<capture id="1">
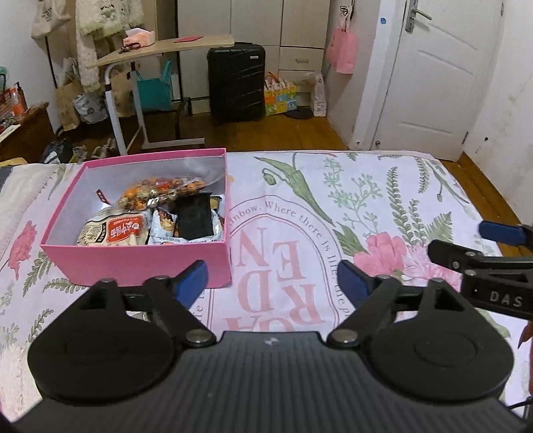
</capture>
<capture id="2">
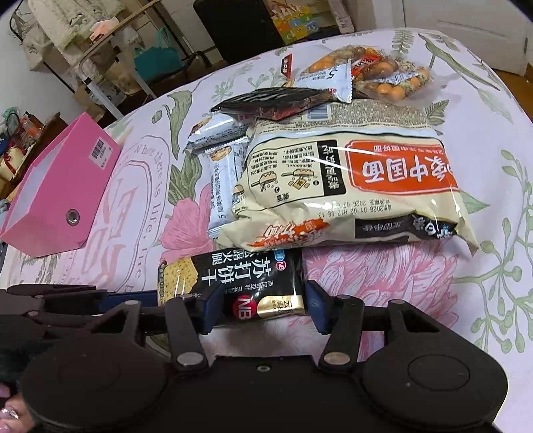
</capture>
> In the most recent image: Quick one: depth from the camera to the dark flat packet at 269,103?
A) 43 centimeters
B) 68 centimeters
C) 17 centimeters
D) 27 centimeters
C)
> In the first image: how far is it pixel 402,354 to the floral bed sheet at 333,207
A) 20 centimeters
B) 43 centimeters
B)
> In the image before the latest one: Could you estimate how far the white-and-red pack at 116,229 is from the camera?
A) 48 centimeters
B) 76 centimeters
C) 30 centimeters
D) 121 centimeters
C)
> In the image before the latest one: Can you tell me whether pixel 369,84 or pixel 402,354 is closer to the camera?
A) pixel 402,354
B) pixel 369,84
A)
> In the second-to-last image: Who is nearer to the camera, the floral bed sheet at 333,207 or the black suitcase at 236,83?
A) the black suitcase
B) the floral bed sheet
B)
